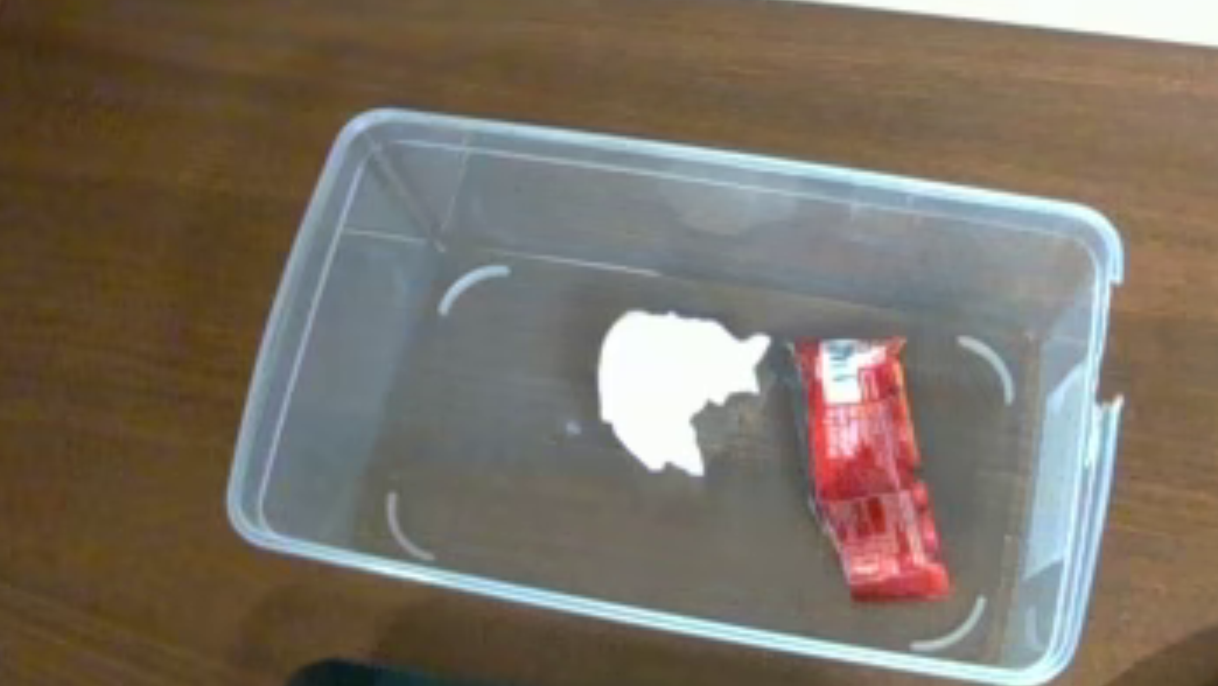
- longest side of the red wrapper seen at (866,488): 116mm
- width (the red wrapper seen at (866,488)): 48mm
